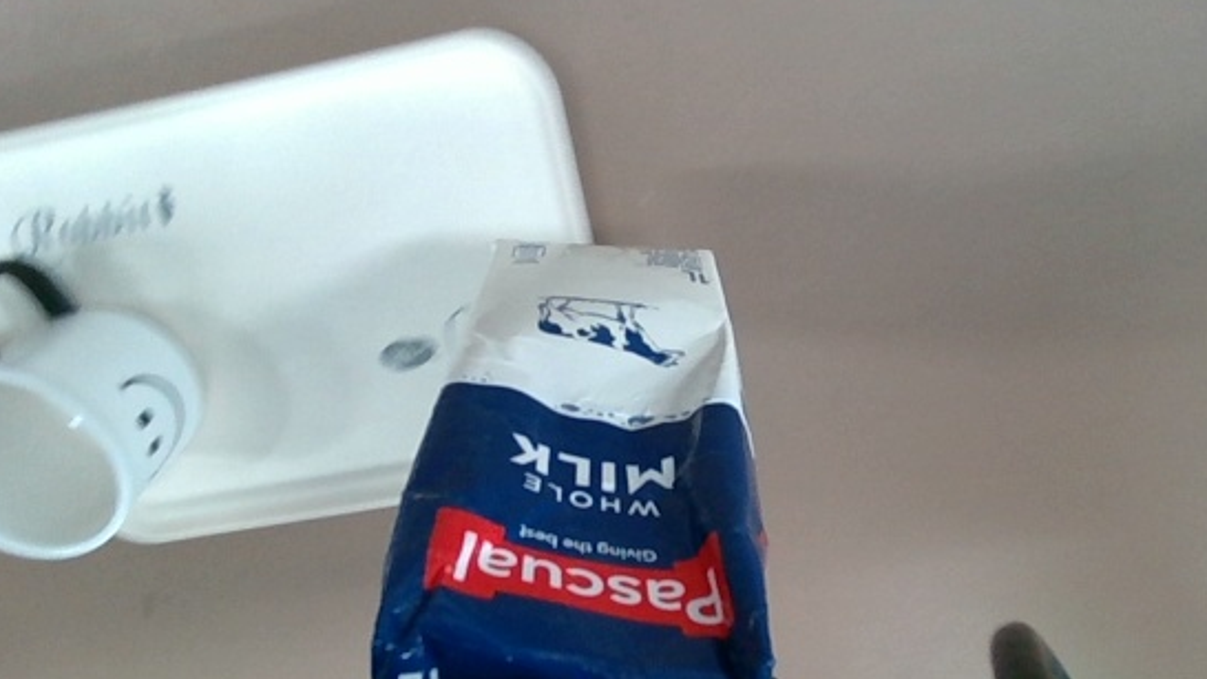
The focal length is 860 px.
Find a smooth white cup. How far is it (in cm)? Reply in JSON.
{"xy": [45, 439], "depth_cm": 40.8}
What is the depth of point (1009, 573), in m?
0.498
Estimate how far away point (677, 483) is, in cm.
17.2
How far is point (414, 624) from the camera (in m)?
0.129
